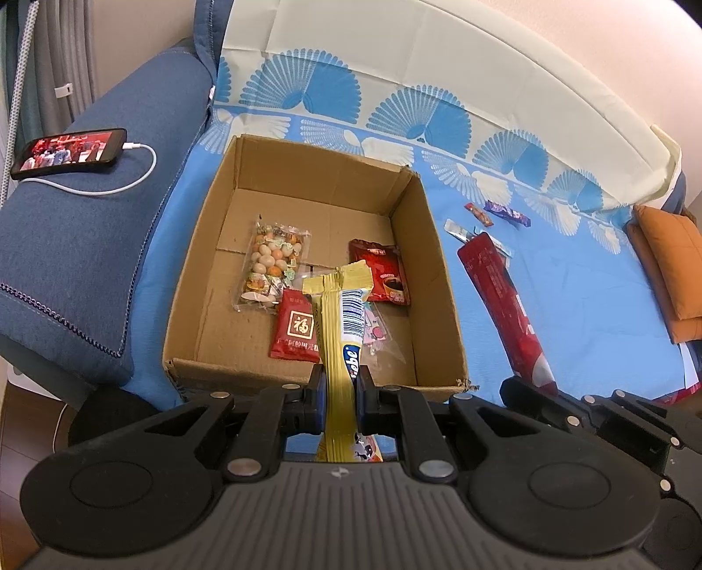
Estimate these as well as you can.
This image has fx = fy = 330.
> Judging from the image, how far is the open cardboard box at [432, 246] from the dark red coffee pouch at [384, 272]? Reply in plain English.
I'd say 8.2 cm.
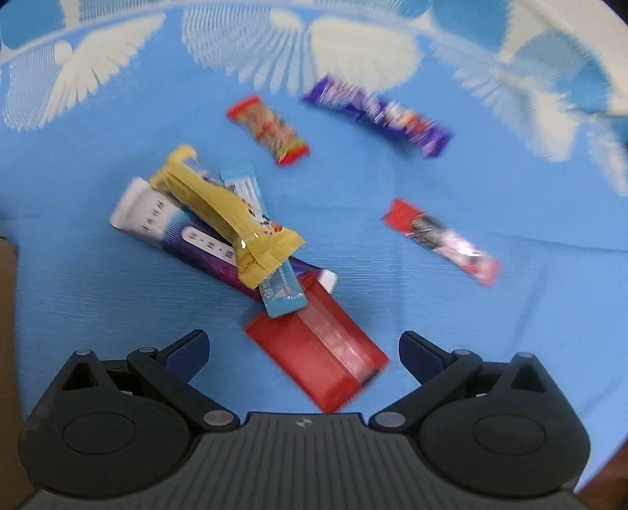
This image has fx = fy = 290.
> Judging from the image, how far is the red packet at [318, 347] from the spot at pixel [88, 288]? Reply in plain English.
I'd say 16.2 cm.
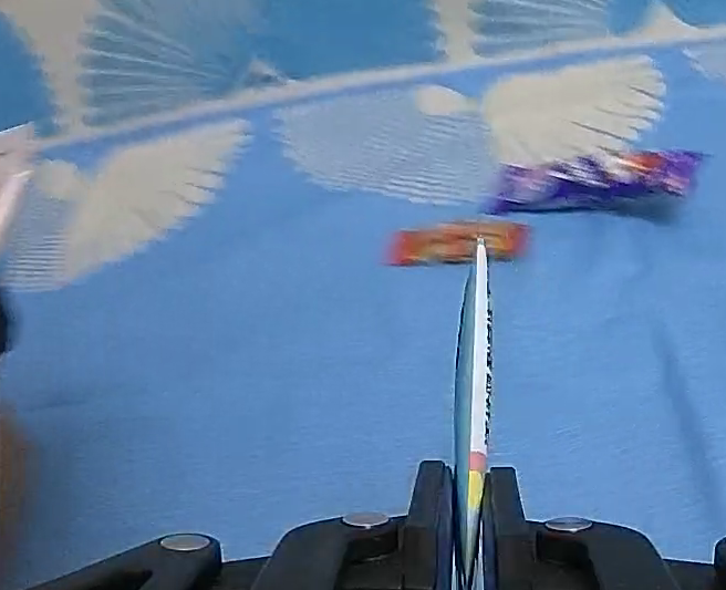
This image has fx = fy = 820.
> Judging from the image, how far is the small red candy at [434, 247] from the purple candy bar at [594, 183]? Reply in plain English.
I'd say 9.2 cm.
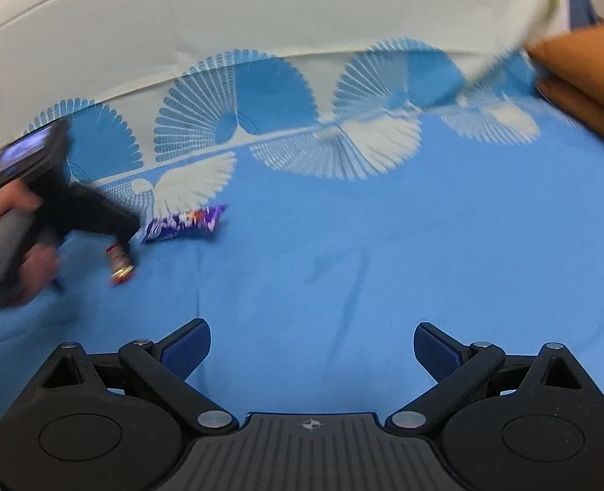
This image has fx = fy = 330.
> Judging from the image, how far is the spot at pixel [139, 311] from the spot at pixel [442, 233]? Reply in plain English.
I'd say 31.2 cm.
